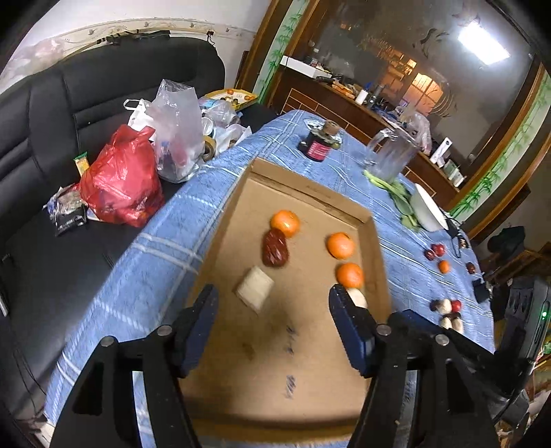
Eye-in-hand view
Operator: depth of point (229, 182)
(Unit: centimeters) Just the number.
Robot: 27.5
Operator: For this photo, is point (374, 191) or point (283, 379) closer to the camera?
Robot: point (283, 379)
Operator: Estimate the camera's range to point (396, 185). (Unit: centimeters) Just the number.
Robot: 49.7
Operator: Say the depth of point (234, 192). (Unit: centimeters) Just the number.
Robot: 22.2
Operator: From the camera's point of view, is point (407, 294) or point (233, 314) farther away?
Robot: point (407, 294)
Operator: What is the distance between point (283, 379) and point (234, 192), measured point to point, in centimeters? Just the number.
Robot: 19.3
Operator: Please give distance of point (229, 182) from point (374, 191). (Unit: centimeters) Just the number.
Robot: 34.4
